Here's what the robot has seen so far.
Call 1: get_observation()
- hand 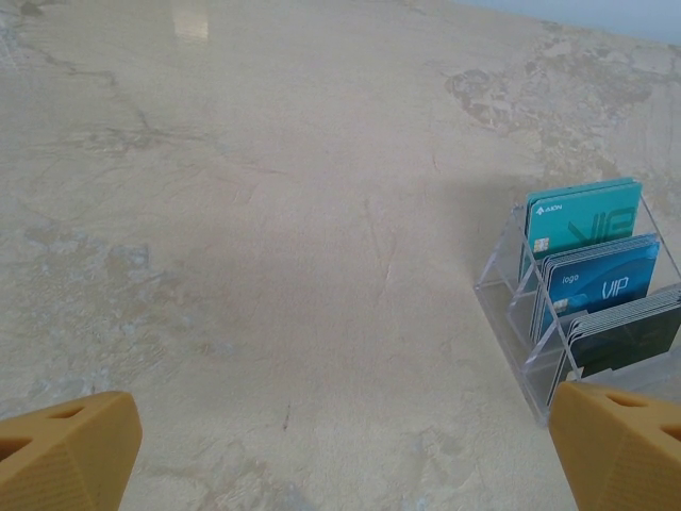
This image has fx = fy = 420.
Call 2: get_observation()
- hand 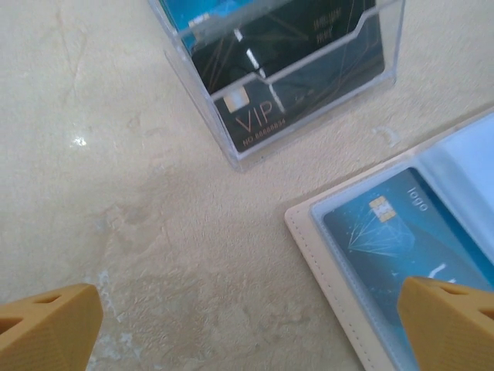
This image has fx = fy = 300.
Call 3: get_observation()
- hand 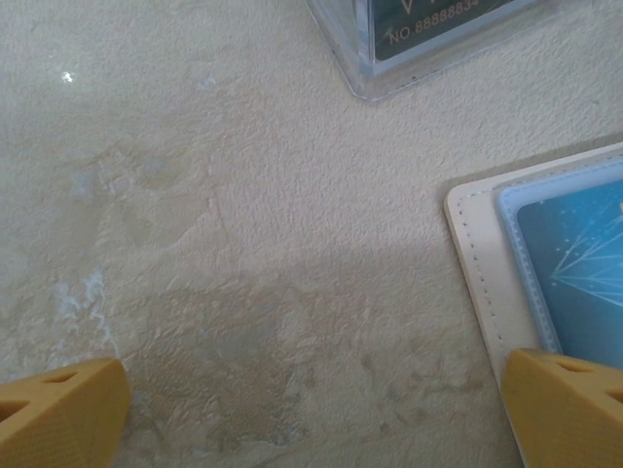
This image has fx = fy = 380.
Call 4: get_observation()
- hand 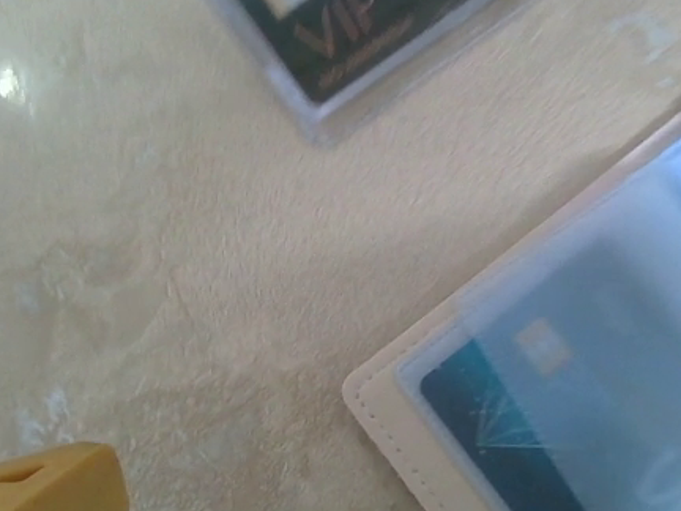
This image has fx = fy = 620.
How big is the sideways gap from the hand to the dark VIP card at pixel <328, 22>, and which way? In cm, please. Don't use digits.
left: two centimetres
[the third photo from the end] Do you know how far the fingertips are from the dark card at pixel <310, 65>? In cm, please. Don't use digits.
ten centimetres
